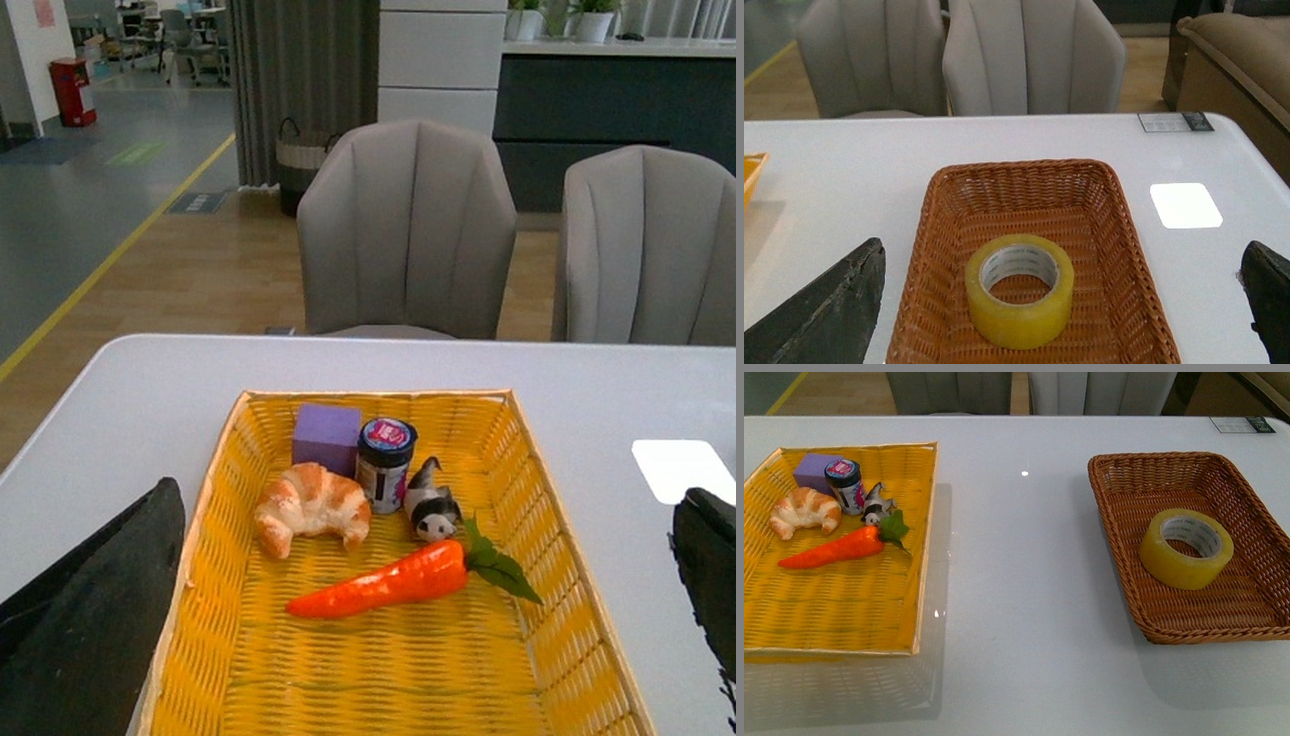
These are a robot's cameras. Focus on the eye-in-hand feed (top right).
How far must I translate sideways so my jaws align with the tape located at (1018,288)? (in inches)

left: 0.8 inches

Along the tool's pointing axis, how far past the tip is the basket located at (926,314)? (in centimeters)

approx. 20.7 centimeters

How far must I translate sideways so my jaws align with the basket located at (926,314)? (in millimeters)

left: 107 millimeters

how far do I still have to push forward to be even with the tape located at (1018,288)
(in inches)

approx. 10.5 inches

